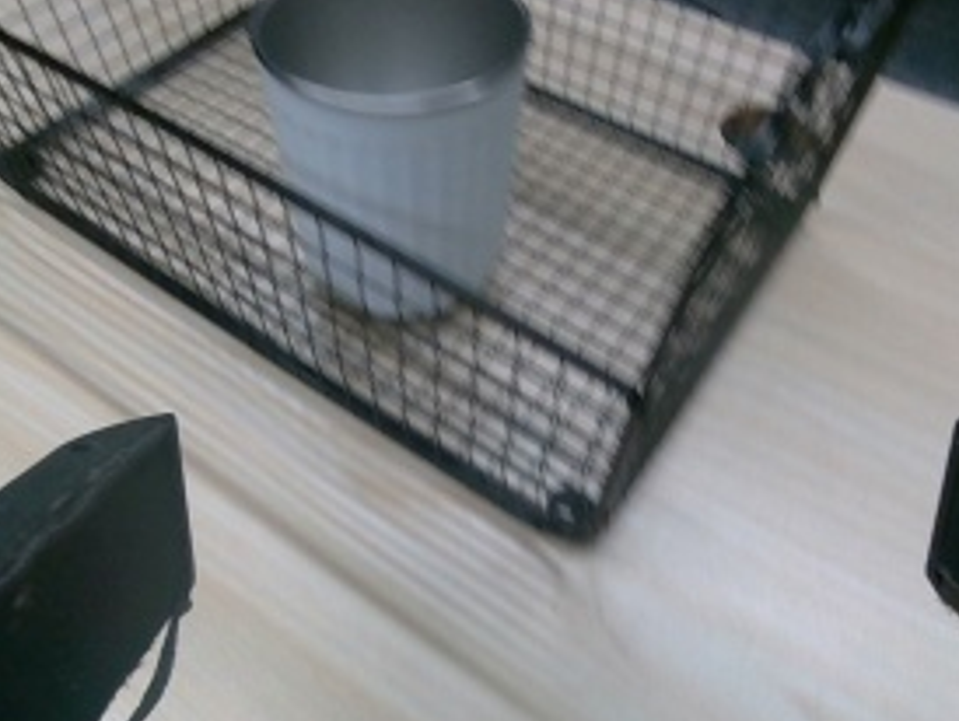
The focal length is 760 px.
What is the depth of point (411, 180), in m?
0.246
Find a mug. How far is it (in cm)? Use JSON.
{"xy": [393, 127], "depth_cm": 23.0}
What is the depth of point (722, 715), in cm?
22.9
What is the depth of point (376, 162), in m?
0.240
